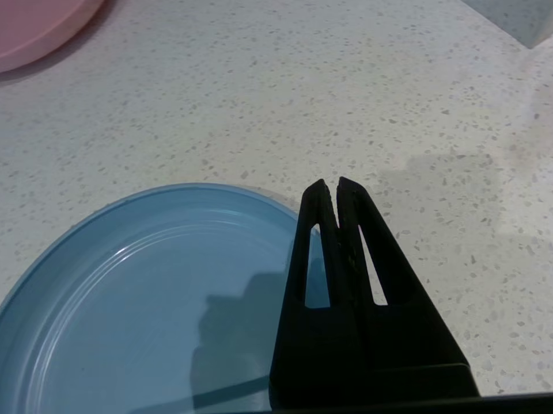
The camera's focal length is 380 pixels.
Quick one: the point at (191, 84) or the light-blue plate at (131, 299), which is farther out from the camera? The point at (191, 84).
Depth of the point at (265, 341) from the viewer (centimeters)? 19 centimeters.
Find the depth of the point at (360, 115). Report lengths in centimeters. 23 centimeters.
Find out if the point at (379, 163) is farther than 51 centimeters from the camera No.
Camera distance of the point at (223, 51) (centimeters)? 28 centimeters.
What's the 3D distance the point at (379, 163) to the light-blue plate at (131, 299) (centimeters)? 16 centimeters.
